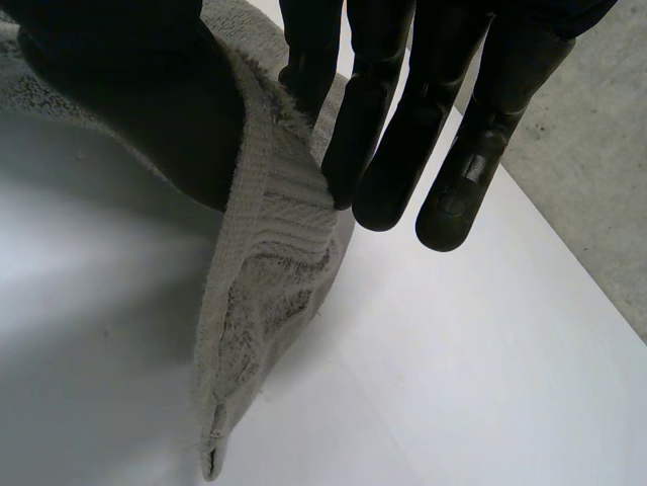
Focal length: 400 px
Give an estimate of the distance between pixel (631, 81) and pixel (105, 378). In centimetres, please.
Approx. 67.7 centimetres.

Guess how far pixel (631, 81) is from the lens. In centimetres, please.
Approx. 52.7 centimetres.

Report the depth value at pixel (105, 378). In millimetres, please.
Approx. 160 millimetres.

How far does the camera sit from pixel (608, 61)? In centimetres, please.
Approx. 53.7 centimetres.

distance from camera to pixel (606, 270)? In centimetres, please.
Approx. 59.1 centimetres.

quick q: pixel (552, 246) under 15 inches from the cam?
No.

